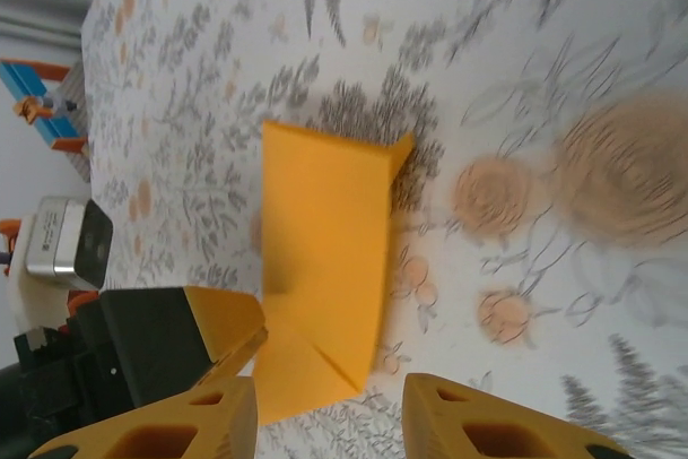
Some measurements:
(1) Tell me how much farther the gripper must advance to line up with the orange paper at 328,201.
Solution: 11.7 cm ahead.
